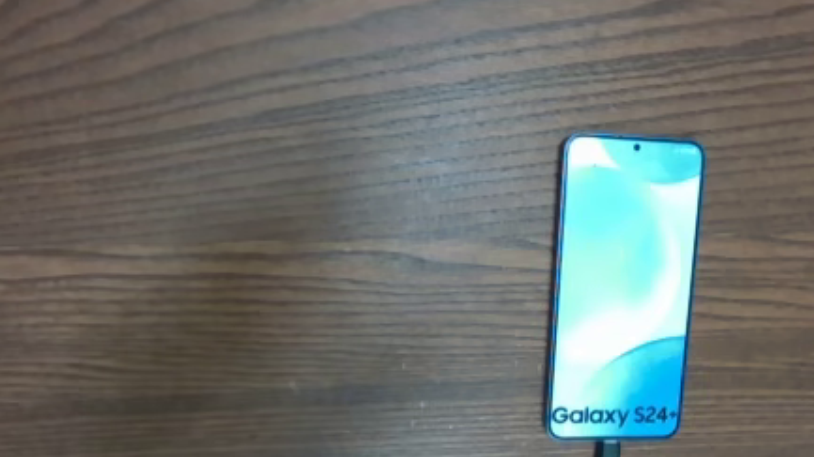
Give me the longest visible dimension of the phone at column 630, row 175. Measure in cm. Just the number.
15.7

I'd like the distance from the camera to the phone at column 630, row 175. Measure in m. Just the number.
0.308

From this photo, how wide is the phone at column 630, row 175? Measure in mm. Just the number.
75

